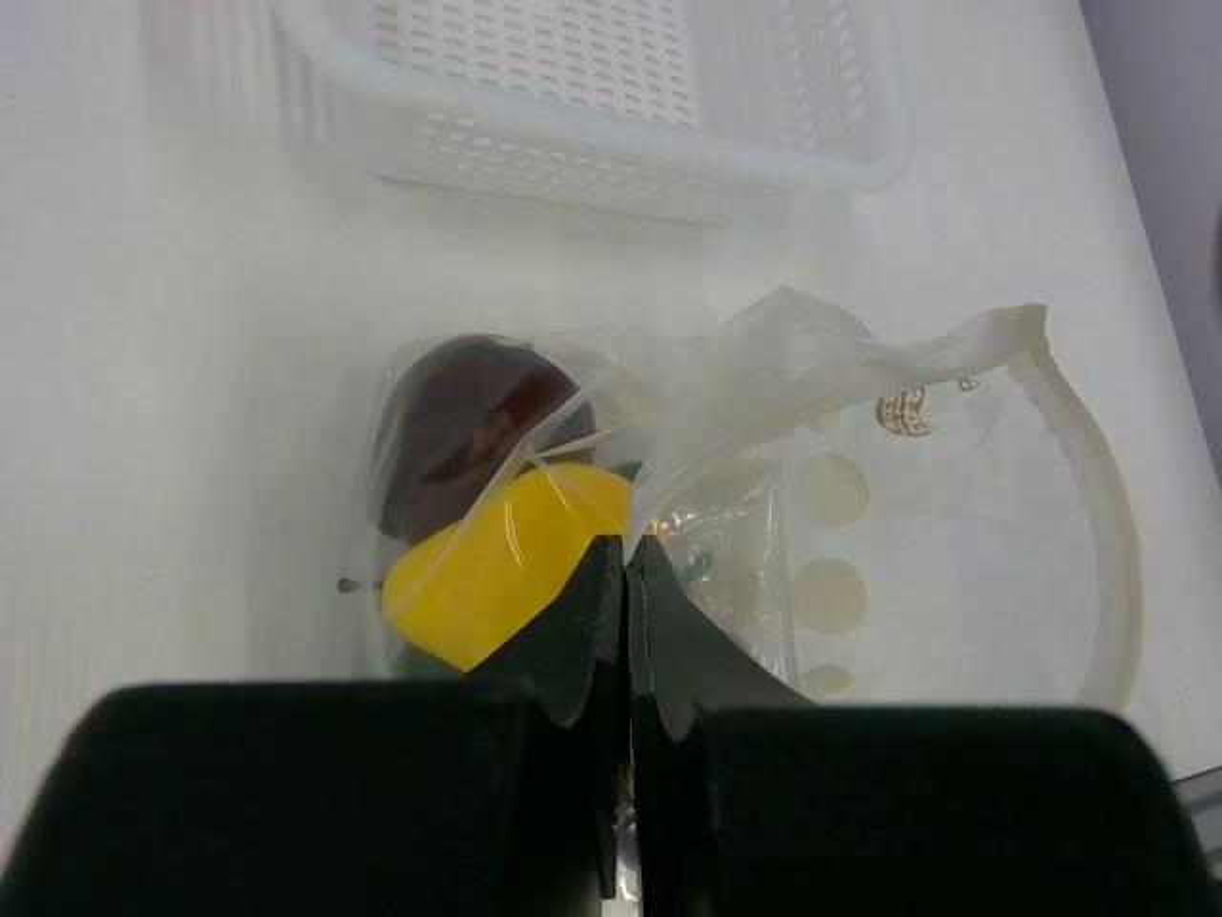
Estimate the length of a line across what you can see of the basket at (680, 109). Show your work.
Physical size ≈ 25.8 cm
Edge pixels: (327, 111), (905, 111)
Size in pixels = 905 - 327 = 578 px
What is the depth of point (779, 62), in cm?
38.7
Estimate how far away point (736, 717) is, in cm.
3.3
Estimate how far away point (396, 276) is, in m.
0.32
